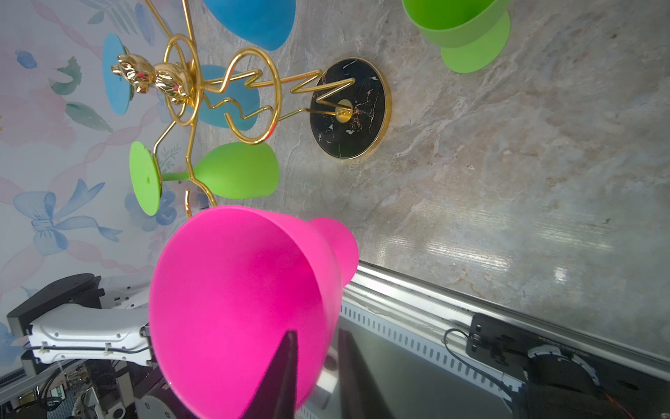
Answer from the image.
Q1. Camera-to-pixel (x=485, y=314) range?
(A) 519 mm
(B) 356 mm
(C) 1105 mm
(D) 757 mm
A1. (B)

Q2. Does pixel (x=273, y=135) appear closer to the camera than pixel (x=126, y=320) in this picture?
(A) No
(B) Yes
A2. (A)

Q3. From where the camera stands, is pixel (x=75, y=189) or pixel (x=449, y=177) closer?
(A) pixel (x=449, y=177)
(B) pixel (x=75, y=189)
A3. (A)

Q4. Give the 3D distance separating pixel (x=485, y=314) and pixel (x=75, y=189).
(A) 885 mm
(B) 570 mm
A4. (A)

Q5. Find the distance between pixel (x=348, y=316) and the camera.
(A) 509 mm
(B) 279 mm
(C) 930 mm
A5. (A)

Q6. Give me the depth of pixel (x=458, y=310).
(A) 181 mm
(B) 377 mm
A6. (B)

